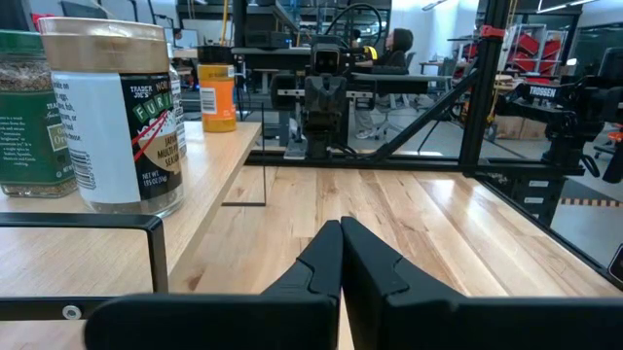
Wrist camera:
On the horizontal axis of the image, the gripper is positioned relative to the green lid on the right.
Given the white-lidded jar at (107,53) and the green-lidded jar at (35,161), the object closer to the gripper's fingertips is the white-lidded jar.
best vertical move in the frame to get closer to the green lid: up
